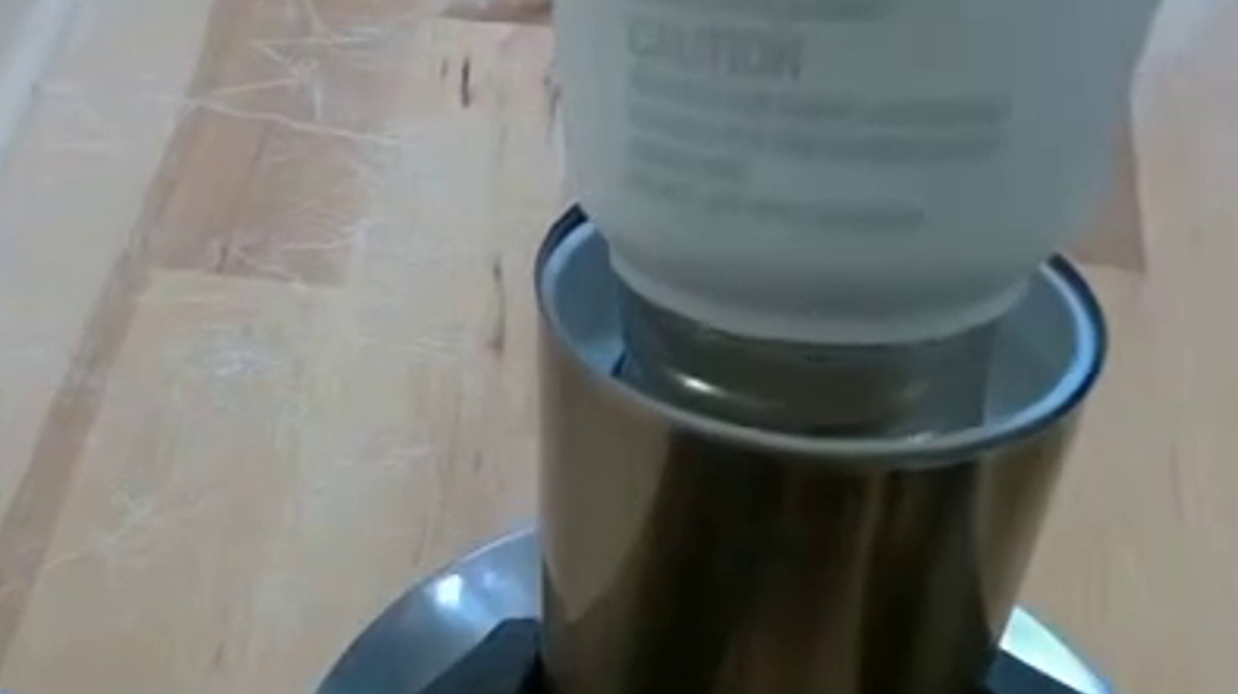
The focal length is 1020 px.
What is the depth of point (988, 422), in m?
0.063
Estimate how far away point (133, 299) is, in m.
0.220
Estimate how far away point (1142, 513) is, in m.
0.200
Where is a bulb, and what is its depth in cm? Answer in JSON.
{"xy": [843, 80], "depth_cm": 4.8}
